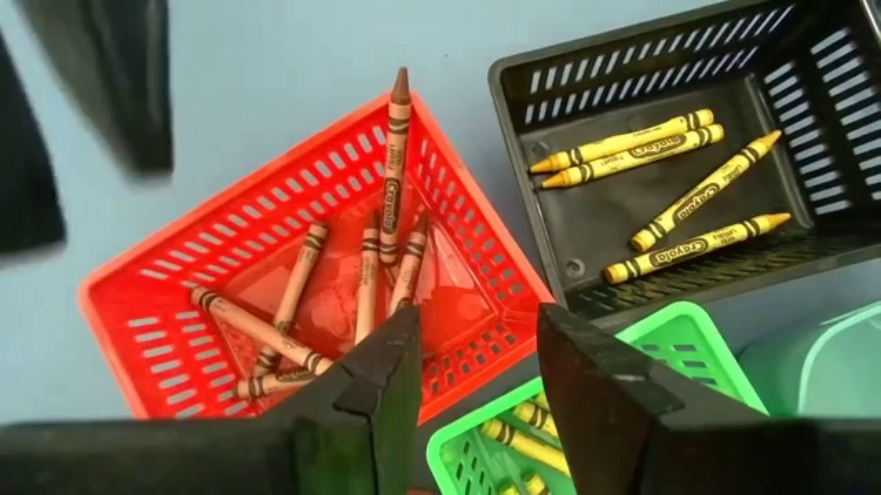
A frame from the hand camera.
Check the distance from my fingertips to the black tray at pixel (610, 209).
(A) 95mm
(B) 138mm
(B)

